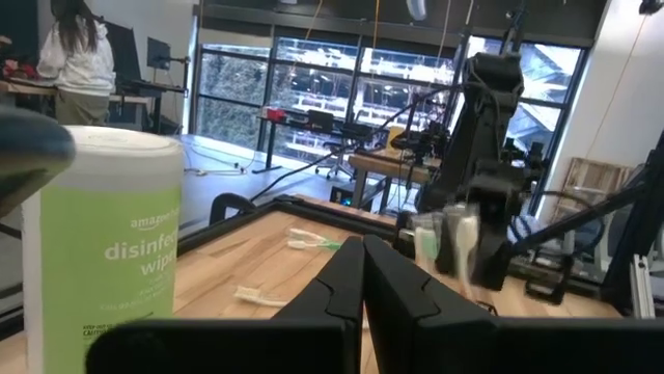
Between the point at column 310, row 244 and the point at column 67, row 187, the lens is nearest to the point at column 67, row 187.
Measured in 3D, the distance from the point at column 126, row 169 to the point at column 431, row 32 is 454.9 cm.
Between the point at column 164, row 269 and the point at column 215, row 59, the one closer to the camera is the point at column 164, row 269.
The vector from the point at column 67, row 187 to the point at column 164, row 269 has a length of 9.8 cm.
